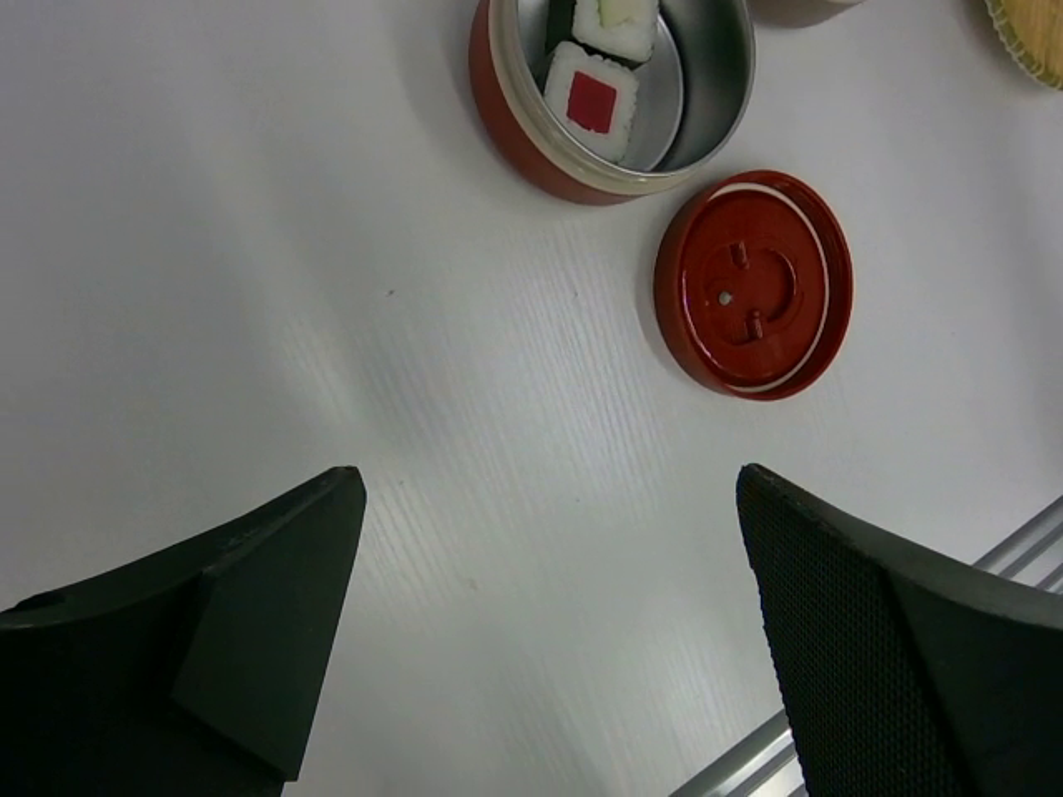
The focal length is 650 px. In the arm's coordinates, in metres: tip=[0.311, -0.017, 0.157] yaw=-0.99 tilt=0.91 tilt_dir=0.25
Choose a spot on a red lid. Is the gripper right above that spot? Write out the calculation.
Red lid: at (754, 266)
Going straight down, the gripper lands at: (423, 436)
Error right in the picture ≈ 0.176 m
Error up in the picture ≈ 0.083 m
Picture right, in the arm's axes = (cos(yaw), sin(yaw)) = (cos(-0.99), sin(-0.99)) = (0.549, -0.836)
Picture up, in the arm's axes = (-sin(yaw), cos(yaw)) = (0.836, 0.549)
Move = error right × picture right + error up × picture up = 0.176 × (0.549, -0.836) + 0.083 × (0.836, 0.549) = (0.166, -0.102) m
Target = tip + move = (0.311, -0.017) + (0.166, -0.102) = (0.477, -0.119) m
Length of the move = √(0.166² + (-0.102)²) = 0.195 m
Lined up (within 0.02 m)? 0.195 ≥ 0.02, so no
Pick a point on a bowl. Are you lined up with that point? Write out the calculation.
Bowl: at (695, 83)
Going straight down, the gripper lands at: (423, 436)
Error right in the picture ≈ 0.126 m
Error up in the picture ≈ 0.164 m
Picture right, in the arm's axes = (cos(yaw), sin(yaw)) = (cos(-0.99), sin(-0.99)) = (0.549, -0.836)
Picture up, in the arm's axes = (-sin(yaw), cos(yaw)) = (0.836, 0.549)
Move = error right × picture right + error up × picture up = 0.126 × (0.549, -0.836) + 0.164 × (0.836, 0.549) = (0.206, -0.015) m
Target = tip + move = (0.311, -0.017) + (0.206, -0.015) = (0.517, -0.032) m
Length of the move = √(0.206² + (-0.015)²) = 0.207 m
Lined up (within 0.02 m)? 0.207 ≥ 0.02, so no
